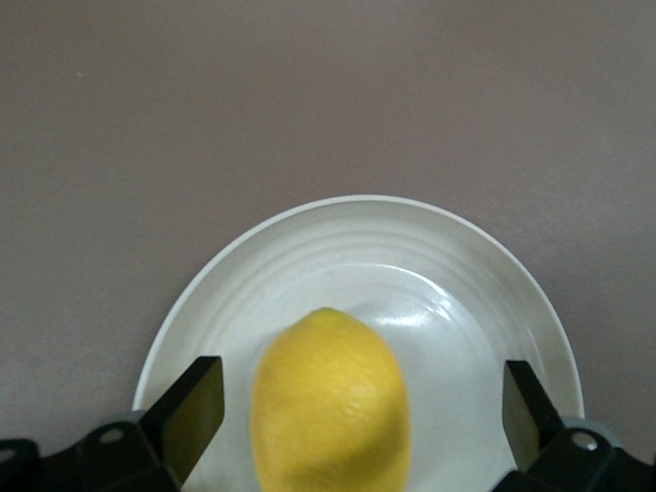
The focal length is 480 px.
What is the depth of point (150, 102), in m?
0.24
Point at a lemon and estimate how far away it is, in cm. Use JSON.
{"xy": [329, 400], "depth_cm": 16.4}
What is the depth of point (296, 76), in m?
0.27
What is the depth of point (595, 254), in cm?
27.6
